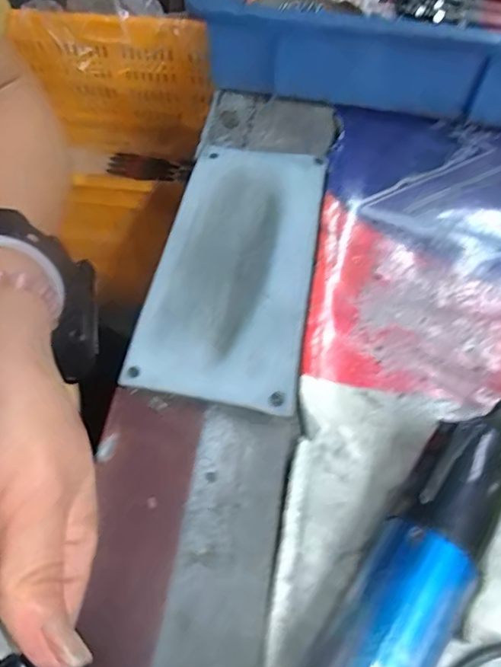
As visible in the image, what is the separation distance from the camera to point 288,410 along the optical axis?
0.29 m

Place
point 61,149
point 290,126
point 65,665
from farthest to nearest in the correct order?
point 290,126
point 61,149
point 65,665

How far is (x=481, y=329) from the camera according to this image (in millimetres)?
328

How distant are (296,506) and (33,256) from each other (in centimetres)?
17.2

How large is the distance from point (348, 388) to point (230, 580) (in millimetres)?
112

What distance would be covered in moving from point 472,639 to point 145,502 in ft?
0.50

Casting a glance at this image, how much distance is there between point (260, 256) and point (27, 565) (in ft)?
0.71

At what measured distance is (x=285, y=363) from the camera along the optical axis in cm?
30.4

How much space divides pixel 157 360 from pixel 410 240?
185mm

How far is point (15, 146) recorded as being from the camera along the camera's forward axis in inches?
12.53

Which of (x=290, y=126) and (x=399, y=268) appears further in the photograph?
(x=290, y=126)

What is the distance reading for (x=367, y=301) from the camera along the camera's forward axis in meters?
0.33

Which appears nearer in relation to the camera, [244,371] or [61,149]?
[244,371]

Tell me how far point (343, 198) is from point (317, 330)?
112 millimetres

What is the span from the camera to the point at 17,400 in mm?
196

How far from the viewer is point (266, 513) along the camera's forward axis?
27.2 cm

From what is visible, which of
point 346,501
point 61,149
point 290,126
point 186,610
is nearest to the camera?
point 186,610

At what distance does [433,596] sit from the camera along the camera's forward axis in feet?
0.72

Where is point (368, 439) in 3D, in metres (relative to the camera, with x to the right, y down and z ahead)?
(0.061, 0.055, 0.293)

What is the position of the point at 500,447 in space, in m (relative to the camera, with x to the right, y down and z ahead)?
(0.116, 0.052, 0.263)

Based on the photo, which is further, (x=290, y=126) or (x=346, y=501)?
(x=290, y=126)

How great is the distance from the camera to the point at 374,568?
23.6 centimetres

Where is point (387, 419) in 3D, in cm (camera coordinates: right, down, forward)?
(7.3, 4.5, 29.8)
